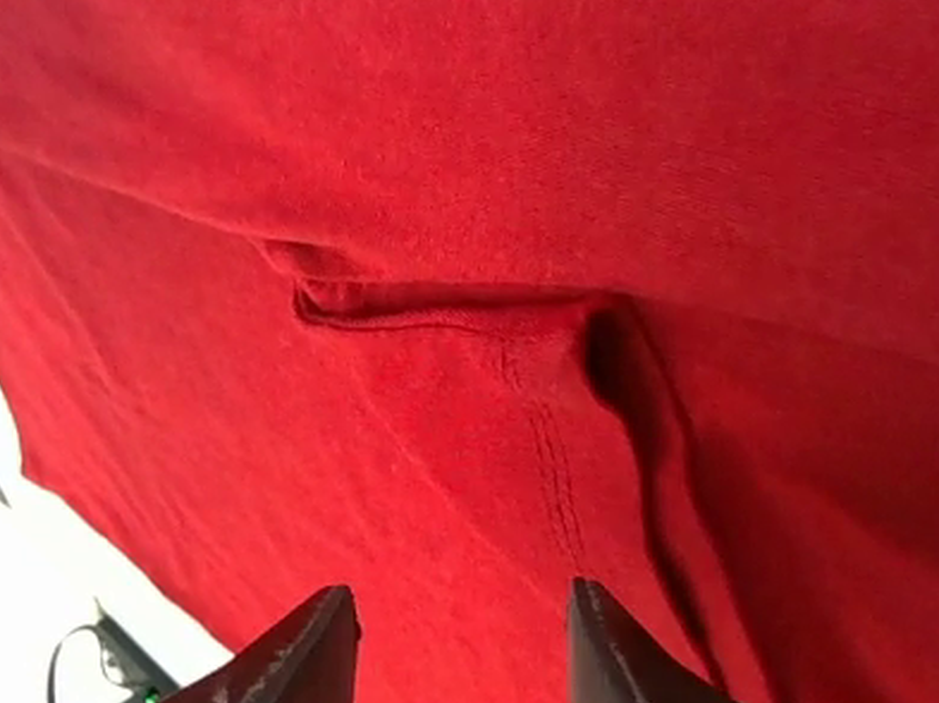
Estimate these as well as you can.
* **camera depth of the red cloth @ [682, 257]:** 14.6 centimetres
